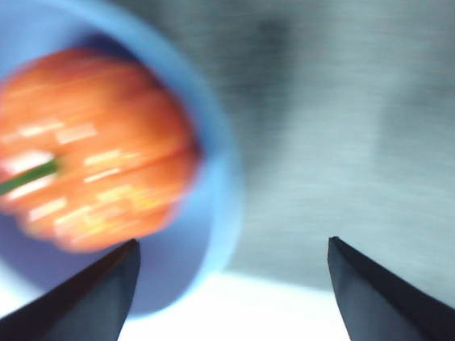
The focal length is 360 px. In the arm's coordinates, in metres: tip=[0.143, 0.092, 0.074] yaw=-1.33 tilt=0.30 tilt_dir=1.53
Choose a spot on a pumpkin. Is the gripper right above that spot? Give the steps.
Pumpkin: pixel (85, 150)
Going straight down, the gripper lands at: (268, 191)
Gap right in the image ≈ -0.059 m
Gap up in the image ≈ 0.029 m
Image right, in the arm's axes = (cos(yaw), sin(yaw)) = (cos(-1.33), sin(-1.33)) = (0.238, -0.971)
Image up, in the arm's axes = (-sin(yaw), cos(yaw)) = (0.971, 0.238)
Move = gap right * image right + gap up * image up = -0.059 * (0.238, -0.971) + 0.029 * (0.971, 0.238) = (0.014, 0.064) m
Goal = tip + move = (0.143, 0.092) + (0.014, 0.064) = (0.157, 0.156) m
Length of the move = sqrt(0.014^2 + 0.064^2) = 0.066 m
Lined up (within 0.02 m)? 0.066 >= 0.02, so no
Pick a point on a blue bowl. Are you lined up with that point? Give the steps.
Blue bowl: pixel (20, 23)
Going straight down, the gripper lands at: (268, 191)
Gap right in the image ≈ -0.095 m
Gap up in the image ≈ 0.074 m
Image right, in the arm's axes = (cos(yaw), sin(yaw)) = (cos(-1.33), sin(-1.33)) = (0.238, -0.971)
Image up, in the arm's axes = (-sin(yaw), cos(yaw)) = (0.971, 0.238)
Move = gap right * image right + gap up * image up = -0.095 * (0.238, -0.971) + 0.074 * (0.971, 0.238) = (0.049, 0.110) m
Goal = tip + move = (0.143, 0.092) + (0.049, 0.110) = (0.192, 0.202) m
Length of the move = sqrt(0.049^2 + 0.110^2) = 0.120 m
Lined up (within 0.02 m)? 0.120 >= 0.02, so no
